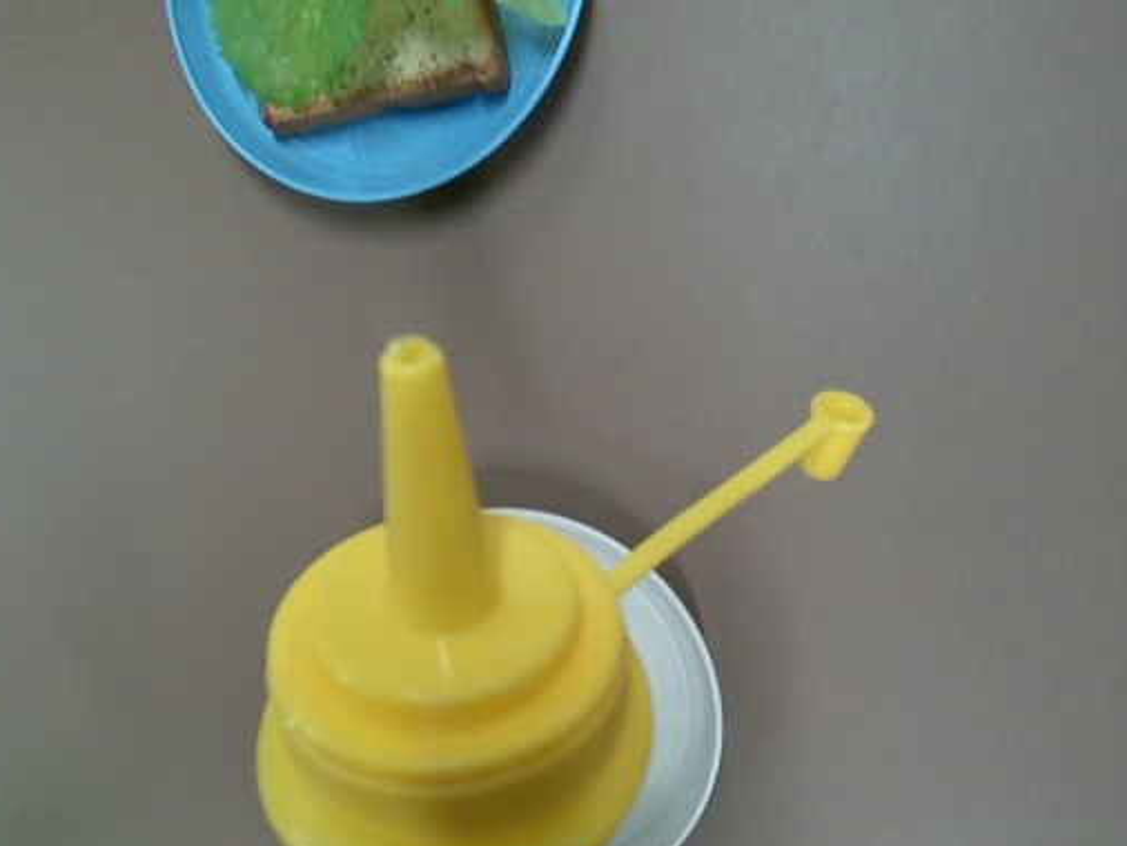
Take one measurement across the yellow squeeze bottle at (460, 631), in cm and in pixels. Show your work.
Real size ~ 4.2 cm
Edges: (325, 552), (649, 743)
Apparent size = sqrt((649 - 325)**2 + (743 - 552)**2) = 376 px
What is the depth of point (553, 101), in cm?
38.7
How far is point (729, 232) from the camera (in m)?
0.376
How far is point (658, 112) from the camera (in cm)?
37.6
